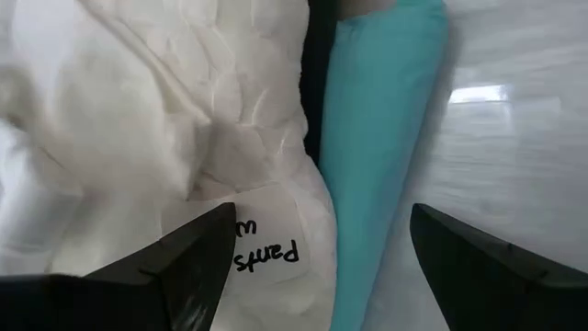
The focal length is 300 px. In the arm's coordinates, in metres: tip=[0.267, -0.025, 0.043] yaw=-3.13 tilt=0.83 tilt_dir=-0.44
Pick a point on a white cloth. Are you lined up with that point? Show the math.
White cloth: at (266, 248)
Spot straight below the gripper: (323, 217)
Gap right in the picture ≈ -0.011 m
Gap up in the picture ≈ -0.011 m
Picture right, in the arm's axes = (cos(yaw), sin(yaw)) = (cos(-3.13), sin(-3.13)) = (-1.000, -0.012)
Picture up, in the arm's axes = (-sin(yaw), cos(yaw)) = (0.012, -1.000)
Move = gap right × picture right + gap up × picture up = -0.011 × (-1.000, -0.012) + (-0.011) × (0.012, -1.000) = (0.011, 0.011) m
New position = tip + move = (0.267, -0.025) + (0.011, 0.011) = (0.278, -0.014) m
Distance to move = √(0.011² + 0.011²) = 0.016 m
Lined up (within 0.02 m)? 0.016 < 0.02, so yes
